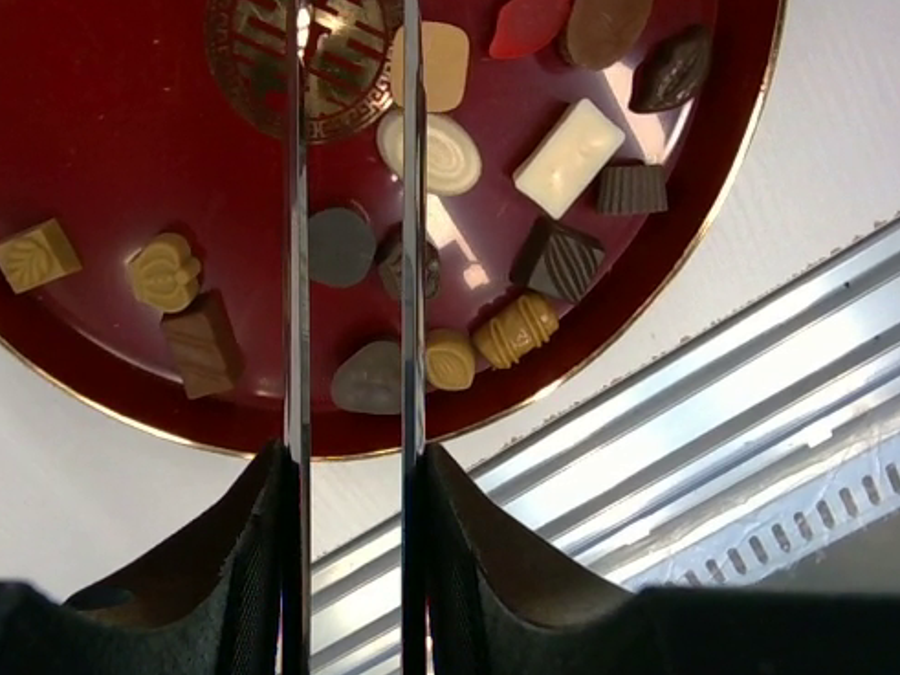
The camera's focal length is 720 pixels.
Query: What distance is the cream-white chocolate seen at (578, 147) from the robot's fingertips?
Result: around 154 millimetres
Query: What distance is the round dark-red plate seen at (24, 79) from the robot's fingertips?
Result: around 191 millimetres
